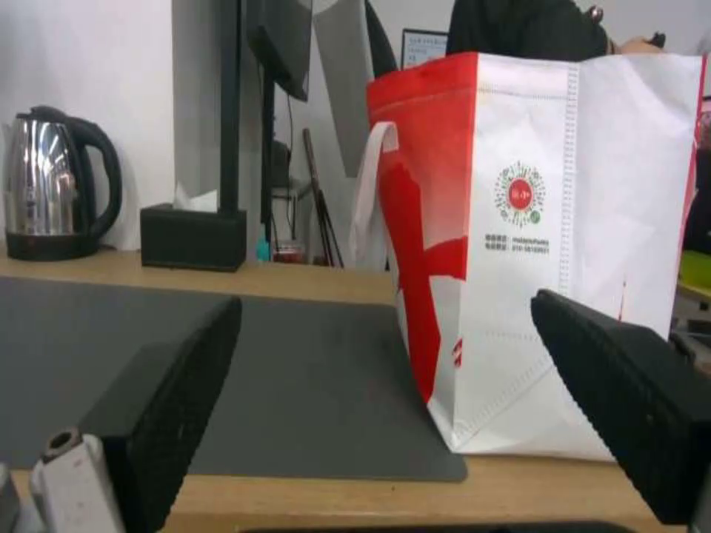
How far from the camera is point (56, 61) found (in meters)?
0.812

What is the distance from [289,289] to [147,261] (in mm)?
320

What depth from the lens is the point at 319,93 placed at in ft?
9.114

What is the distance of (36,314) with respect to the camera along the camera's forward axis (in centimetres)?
52.8

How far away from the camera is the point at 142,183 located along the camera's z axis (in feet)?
2.855

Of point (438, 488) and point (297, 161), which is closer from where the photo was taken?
point (438, 488)

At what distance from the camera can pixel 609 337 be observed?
87mm

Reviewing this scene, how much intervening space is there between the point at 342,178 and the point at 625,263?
263.8 cm

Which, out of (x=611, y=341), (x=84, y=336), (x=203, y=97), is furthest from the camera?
(x=203, y=97)

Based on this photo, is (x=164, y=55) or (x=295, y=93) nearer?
(x=164, y=55)

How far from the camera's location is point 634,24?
265.8cm

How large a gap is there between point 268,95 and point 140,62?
23.42 inches

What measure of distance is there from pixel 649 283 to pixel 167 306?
0.636 meters

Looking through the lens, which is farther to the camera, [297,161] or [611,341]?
[297,161]

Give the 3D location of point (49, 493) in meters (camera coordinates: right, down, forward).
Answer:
(-0.053, 0.029, 0.063)

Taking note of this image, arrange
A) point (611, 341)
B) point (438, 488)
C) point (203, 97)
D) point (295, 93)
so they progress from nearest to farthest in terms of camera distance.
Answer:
point (611, 341), point (438, 488), point (203, 97), point (295, 93)

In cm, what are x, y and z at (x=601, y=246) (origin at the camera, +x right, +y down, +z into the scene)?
(22.0, -1.6, 32.4)

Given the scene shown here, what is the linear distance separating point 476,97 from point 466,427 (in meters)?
0.232

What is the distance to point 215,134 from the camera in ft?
3.487

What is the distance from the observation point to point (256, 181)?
137.4cm

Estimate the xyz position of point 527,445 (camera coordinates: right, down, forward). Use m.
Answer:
(0.162, 0.124, 0.344)

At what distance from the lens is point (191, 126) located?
3.049 feet

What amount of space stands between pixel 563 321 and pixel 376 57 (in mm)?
1749
